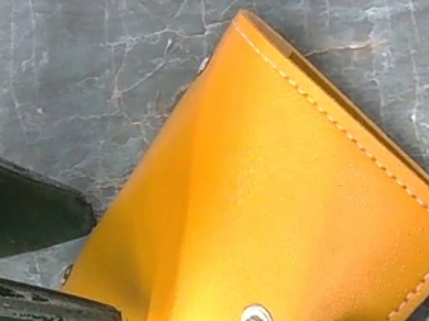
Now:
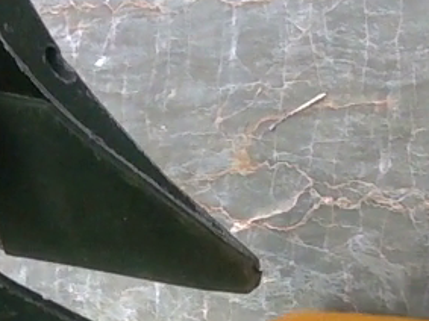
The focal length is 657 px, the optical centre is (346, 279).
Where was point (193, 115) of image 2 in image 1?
[79, 90]
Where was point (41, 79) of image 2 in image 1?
moved
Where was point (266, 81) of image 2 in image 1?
[177, 26]
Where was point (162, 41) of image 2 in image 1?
out of view
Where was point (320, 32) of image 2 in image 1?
out of view
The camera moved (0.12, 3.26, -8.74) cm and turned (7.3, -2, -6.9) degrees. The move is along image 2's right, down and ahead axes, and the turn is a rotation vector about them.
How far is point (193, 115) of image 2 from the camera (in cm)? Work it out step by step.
In image 1: (79, 90)
Lens distortion: small
Corrected for the turn = (79, 90) rotated by (-7.3, 2, 6.9) degrees = (131, 152)
Parallax in x = 131 - 193 = -62 px
Pixels from centre = 131 - 346 = -215 px
Depth = (focal length * move right - pixels from centre * move ahead) / parallax = (657 * 0.12 - (-215) * (-8.74)) / (-62) = (78.84 - 1879.1) / (-62) = -1800.26 / (-62) = 29.0 cm
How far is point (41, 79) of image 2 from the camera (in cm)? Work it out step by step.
In image 1: it moved, so can't triangulate
Estimated depth: about 15.0 cm
